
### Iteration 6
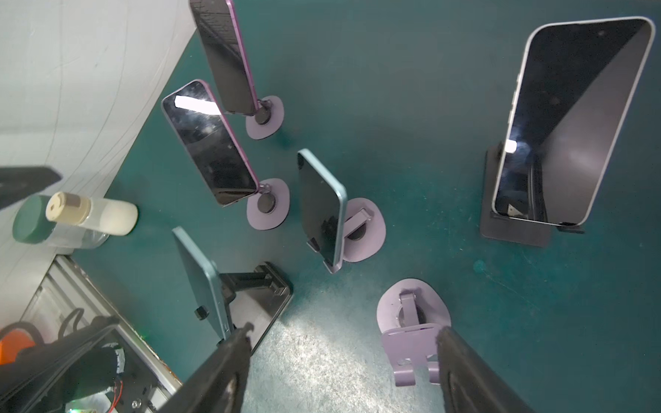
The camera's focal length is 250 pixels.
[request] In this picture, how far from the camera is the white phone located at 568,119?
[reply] About 18.5 cm
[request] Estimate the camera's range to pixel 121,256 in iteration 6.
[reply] About 53.0 cm
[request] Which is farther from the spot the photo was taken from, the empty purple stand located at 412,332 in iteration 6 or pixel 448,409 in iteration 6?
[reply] The empty purple stand located at 412,332 in iteration 6

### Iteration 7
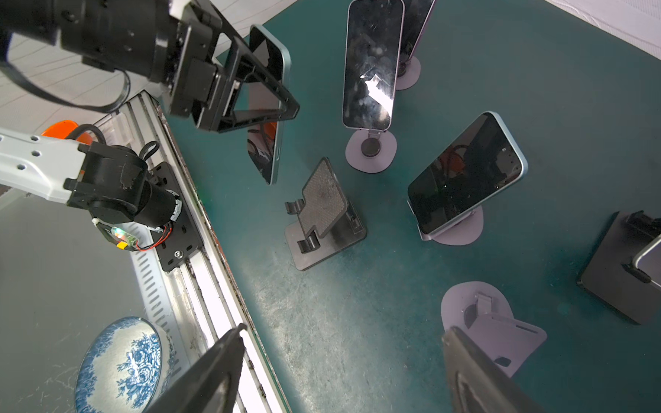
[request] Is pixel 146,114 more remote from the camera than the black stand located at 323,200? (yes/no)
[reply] Yes

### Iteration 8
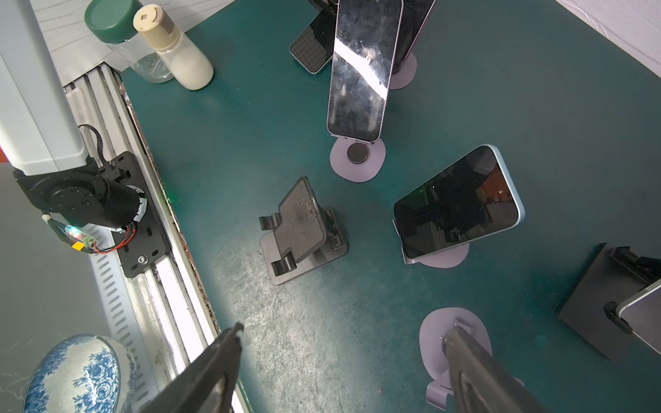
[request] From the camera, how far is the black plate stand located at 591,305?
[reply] About 28.1 cm

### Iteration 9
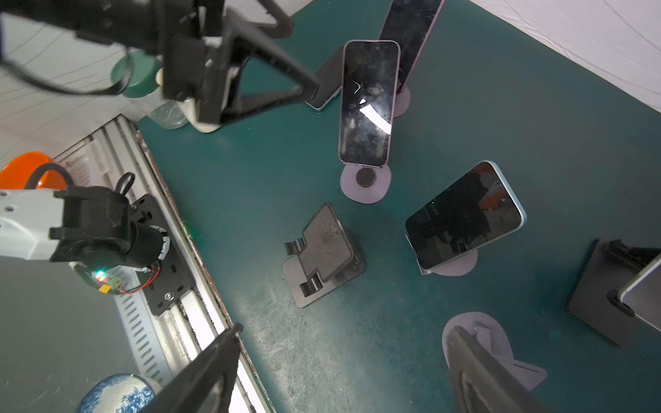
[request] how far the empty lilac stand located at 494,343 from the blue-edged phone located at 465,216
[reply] About 17.3 cm
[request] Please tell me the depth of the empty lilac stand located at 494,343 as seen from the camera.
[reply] About 31.3 cm
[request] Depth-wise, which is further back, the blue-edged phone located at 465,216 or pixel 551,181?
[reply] Pixel 551,181
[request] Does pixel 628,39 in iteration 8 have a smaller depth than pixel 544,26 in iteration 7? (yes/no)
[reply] Yes
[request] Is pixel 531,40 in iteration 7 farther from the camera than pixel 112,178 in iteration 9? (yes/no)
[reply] No
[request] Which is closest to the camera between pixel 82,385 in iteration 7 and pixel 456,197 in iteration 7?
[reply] Pixel 456,197 in iteration 7
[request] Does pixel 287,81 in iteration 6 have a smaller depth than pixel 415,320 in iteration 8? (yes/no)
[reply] No
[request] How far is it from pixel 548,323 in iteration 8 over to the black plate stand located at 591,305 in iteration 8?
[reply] About 5.2 cm
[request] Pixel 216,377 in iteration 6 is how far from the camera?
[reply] About 7.2 cm
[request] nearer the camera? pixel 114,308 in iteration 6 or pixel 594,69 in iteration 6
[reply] Pixel 594,69 in iteration 6
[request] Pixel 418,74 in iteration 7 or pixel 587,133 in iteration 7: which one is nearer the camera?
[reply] Pixel 587,133 in iteration 7
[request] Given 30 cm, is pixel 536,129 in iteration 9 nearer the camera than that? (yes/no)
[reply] No
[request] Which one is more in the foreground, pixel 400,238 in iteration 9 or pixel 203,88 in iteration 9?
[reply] Pixel 203,88 in iteration 9
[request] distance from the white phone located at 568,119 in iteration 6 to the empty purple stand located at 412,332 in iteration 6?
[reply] About 20.8 cm
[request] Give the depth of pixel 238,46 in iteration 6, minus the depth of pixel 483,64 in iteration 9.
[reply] -10.9 cm
